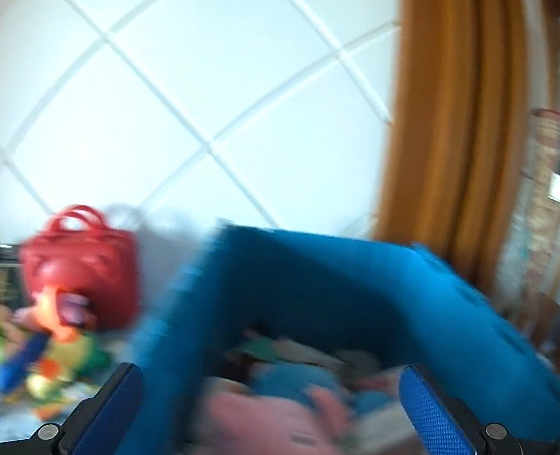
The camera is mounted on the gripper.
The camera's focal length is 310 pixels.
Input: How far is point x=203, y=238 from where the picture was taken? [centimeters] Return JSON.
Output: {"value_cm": 76.6}
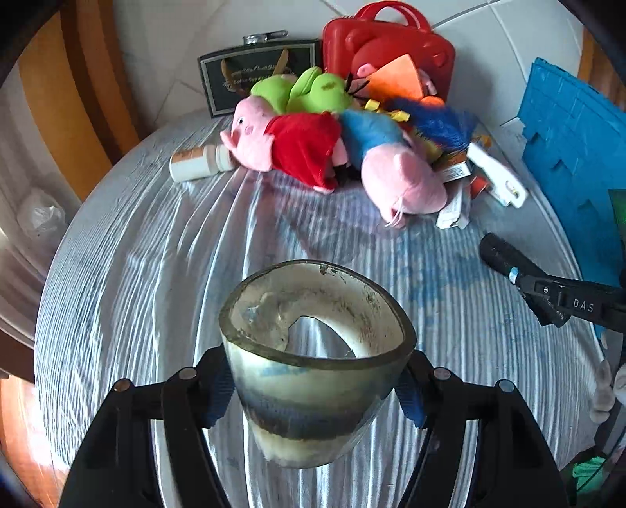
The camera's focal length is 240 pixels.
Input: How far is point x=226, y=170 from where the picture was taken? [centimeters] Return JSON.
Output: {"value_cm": 32.8}
